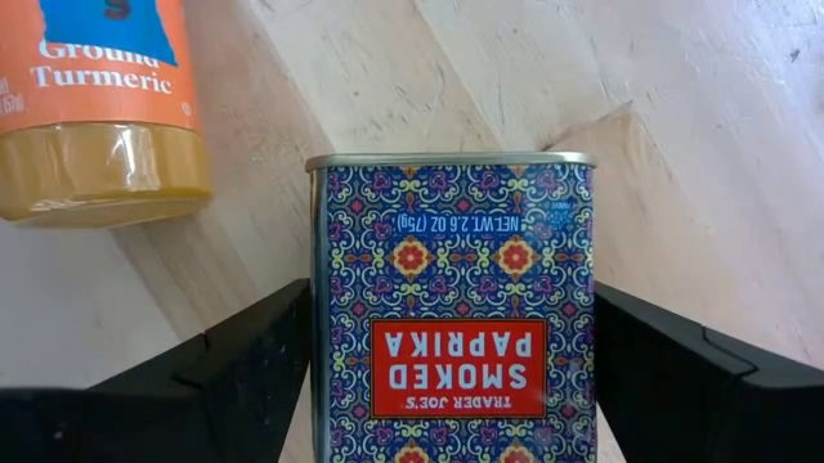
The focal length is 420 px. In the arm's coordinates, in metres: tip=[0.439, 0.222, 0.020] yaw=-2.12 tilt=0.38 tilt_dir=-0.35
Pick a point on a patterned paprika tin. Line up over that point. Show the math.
Patterned paprika tin: at (449, 296)
Spot straight below the gripper: (449, 301)
Gap right in the image ≈ 0.000 m
Gap up in the image ≈ 0.004 m
Image right, in the arm's axes = (cos(yaw), sin(yaw)) = (cos(-2.12), sin(-2.12)) = (-0.522, -0.853)
Image up, in the arm's axes = (-sin(yaw), cos(yaw)) = (0.853, -0.522)
Move = gap right * image right + gap up * image up = 0.000 * (-0.522, -0.853) + 0.004 * (0.853, -0.522) = (0.003, -0.002) m
Target = tip + move = (0.439, 0.222) + (0.003, -0.002) = (0.442, 0.220) m
Distance to move = sqrt(0.003^2 + (-0.002)^2) = 0.004 m
Already lined up (within 0.02 m)? 0.004 < 0.02, so yes
